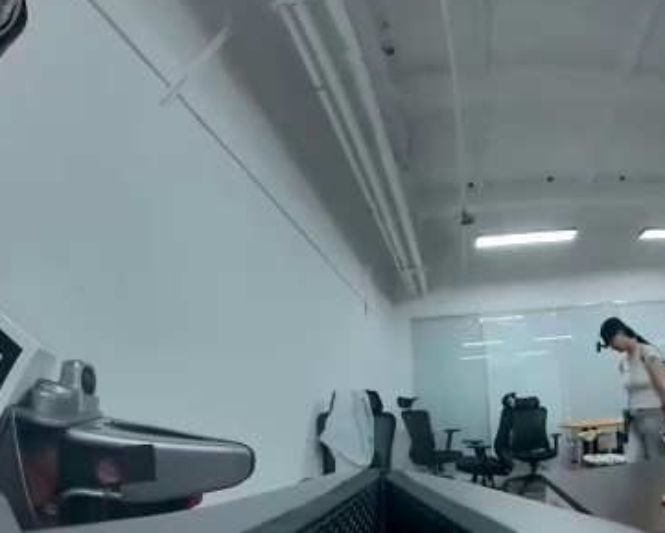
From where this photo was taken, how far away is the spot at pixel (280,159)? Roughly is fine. Looks like 1.9 m.
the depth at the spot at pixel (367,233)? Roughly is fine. 3.5 m or so.
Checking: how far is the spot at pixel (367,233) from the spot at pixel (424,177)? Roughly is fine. Looks like 1.0 m.
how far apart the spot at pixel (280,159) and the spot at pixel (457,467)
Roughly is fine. approx 3.1 m
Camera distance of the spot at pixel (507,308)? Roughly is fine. Looks like 3.6 m.
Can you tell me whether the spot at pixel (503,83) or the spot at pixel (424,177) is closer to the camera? Should be the spot at pixel (503,83).
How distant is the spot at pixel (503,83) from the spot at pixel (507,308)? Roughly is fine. 2.9 m or so.
